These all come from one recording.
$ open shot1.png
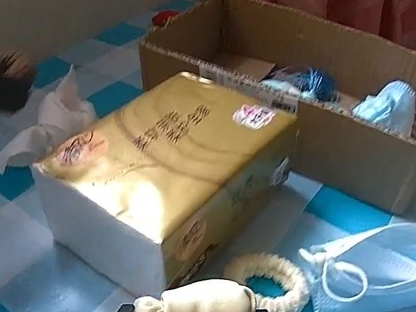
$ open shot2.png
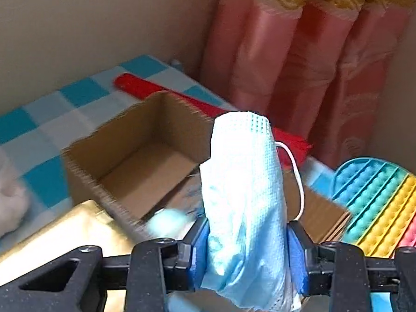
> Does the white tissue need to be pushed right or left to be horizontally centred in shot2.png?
right
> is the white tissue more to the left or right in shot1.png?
left
